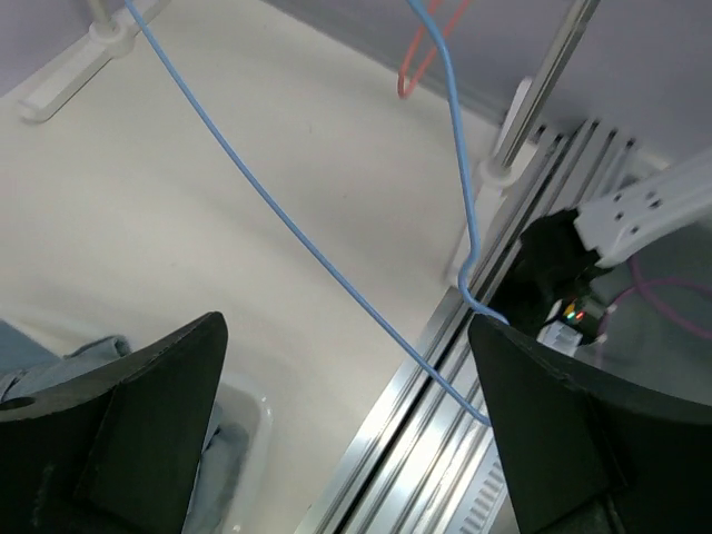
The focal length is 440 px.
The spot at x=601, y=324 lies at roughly 551 millimeters from the camera.
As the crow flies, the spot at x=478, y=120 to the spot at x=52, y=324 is 620 millimeters.
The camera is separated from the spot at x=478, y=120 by 673 millimeters.
